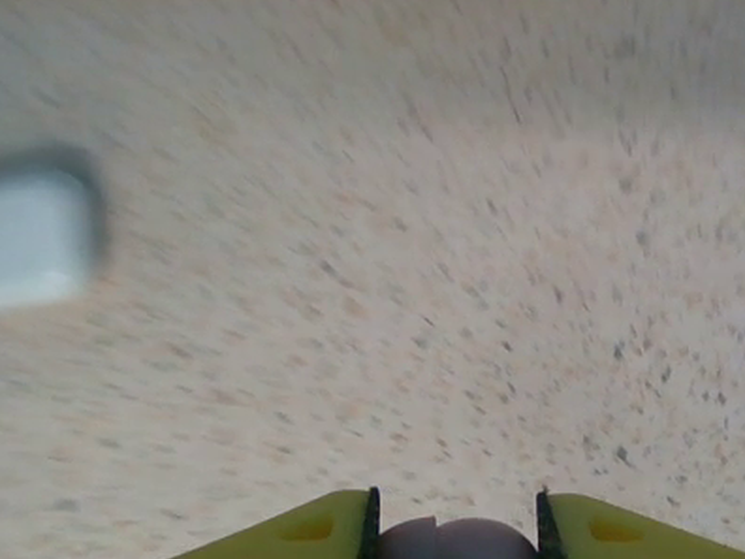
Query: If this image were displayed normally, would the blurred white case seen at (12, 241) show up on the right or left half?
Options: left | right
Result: left
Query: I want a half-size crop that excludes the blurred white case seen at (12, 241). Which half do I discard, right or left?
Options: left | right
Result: left
